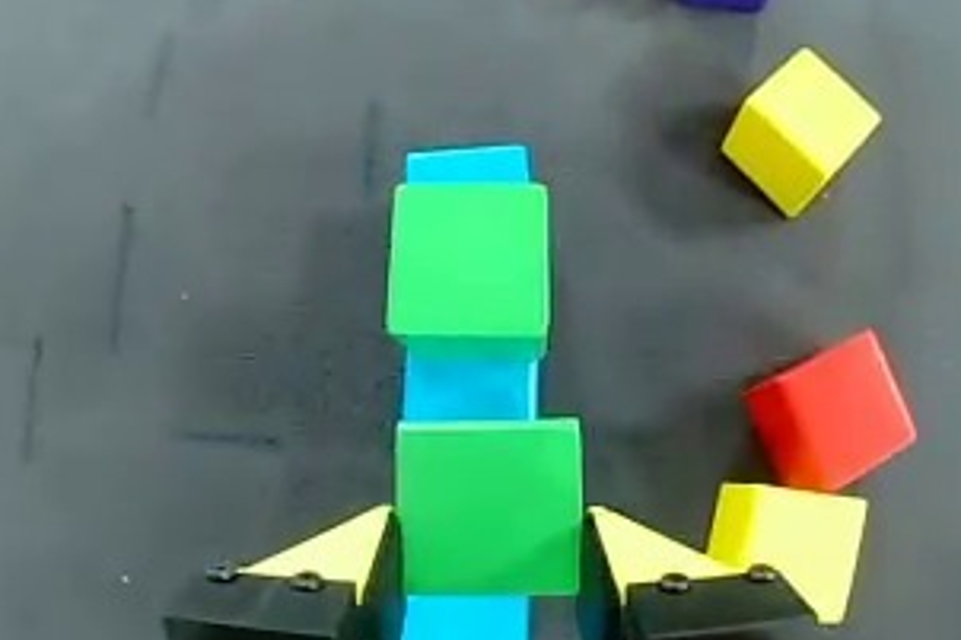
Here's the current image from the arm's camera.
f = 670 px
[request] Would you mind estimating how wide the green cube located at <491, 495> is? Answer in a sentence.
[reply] The breadth of the green cube located at <491, 495> is about 3.1 centimetres.
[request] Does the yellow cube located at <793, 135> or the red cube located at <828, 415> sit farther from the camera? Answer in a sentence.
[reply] Of the yellow cube located at <793, 135> and the red cube located at <828, 415>, the one with the larger depth is the yellow cube.
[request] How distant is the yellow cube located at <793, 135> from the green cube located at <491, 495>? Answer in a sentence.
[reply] The green cube located at <491, 495> and the yellow cube located at <793, 135> sit about 11.9 centimetres from each other.
